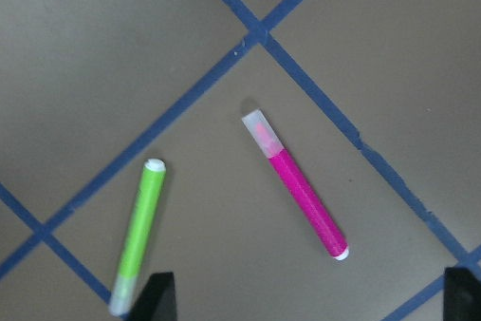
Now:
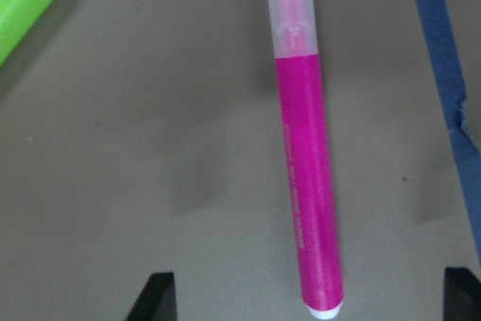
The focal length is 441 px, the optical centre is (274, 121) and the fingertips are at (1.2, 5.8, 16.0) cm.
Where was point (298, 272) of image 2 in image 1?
[323, 242]
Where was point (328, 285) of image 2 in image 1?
[337, 242]
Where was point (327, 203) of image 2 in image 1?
[319, 206]
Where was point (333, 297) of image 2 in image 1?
[342, 247]
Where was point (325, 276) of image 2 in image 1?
[333, 240]
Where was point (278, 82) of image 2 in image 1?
[274, 170]
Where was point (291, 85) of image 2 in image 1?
[279, 167]
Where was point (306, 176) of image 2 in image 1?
[303, 199]
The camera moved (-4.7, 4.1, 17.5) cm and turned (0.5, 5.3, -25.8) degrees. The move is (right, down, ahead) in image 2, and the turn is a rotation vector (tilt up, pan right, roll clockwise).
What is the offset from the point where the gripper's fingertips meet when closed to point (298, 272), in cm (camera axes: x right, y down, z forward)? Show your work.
In image 1: (323, 242)
Lens distortion: small
Without the rotation = (323, 242) rotated by (-0.5, -5.3, 25.8) degrees = (225, 246)
Shift in x = 225 - 298 = -73 px
Pixels from centre = 225 - 274 = -49 px
Depth = (focal length · move right - pixels from centre · move ahead) / shift = (441 · (-4.7) - (-49) · 17.5) / (-73) = (-2072.7 - (-857.5)) / (-73) = -1215.2 / (-73) = 16.6 cm
Right of the camera = (x - centre x) · depth / focal length = (298 - 274) · 16.6 / 441 = 0.9 cm
Down from the camera = (y - centre y) · depth / focal length = (272 - 121) · 16.6 / 441 = 5.7 cm
Offset = (right, down, depth) - fingertips = (0.9, 5.7, 16.6) - (1.2, 5.8, 16.0) = (-0.3, -0.1, 0.6) cm
Is that point where the fingertips would close? maybe
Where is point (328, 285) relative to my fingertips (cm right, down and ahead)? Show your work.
In image 1: (337, 242)
Lens distortion: small
Without the rotation = (337, 242) rotated by (-0.5, -5.3, 25.8) degrees = (238, 252)
Shift in x = 238 - 328 = -90 px
Pixels from centre = 238 - 274 = -36 px
Depth = (focal length · move right - pixels from centre · move ahead) / shift = (441 · (-4.7) - (-36) · 17.5) / (-90) = (-2072.7 - (-630)) / (-90) = -1442.7 / (-90) = 16.0 cm
Right of the camera = (x - centre x) · depth / focal length = (328 - 274) · 16.0 / 441 = 2.0 cm
Down from the camera = (y - centre y) · depth / focal length = (285 - 121) · 16.0 / 441 = 6.0 cm
Offset = (right, down, depth) - fingertips = (2.0, 6.0, 16.0) - (1.2, 5.8, 16.0) = (0.8, 0.2, 0.0) cm
Is that point where the fingertips would close? yes
